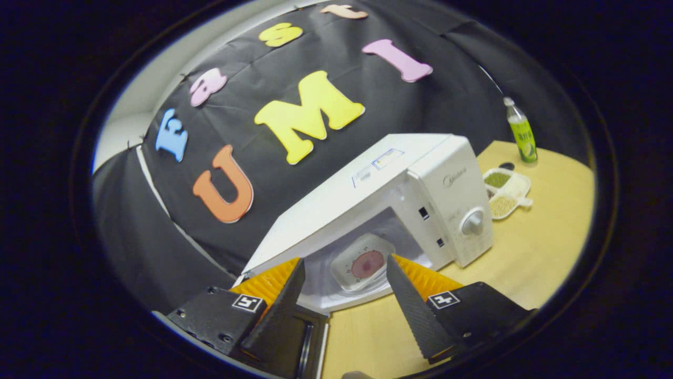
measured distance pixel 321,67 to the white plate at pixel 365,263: 0.793 metres
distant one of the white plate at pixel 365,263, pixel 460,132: Pixel 460,132
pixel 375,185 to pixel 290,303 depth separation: 0.111 metres
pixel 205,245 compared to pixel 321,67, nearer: Pixel 321,67
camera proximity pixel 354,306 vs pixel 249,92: Pixel 354,306
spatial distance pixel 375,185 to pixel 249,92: 0.741 metres
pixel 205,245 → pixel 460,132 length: 1.447 metres
